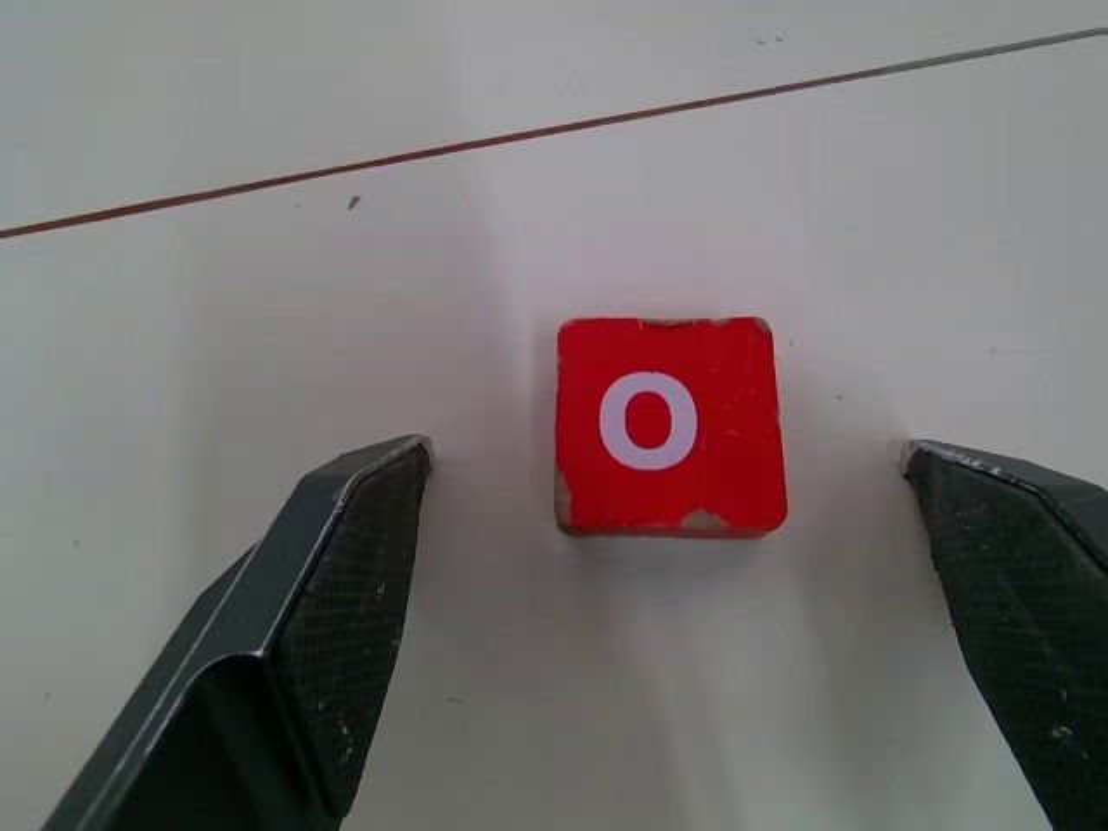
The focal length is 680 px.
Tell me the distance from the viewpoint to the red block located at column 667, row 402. ~9.6 centimetres
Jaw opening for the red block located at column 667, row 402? ~3.1 centimetres
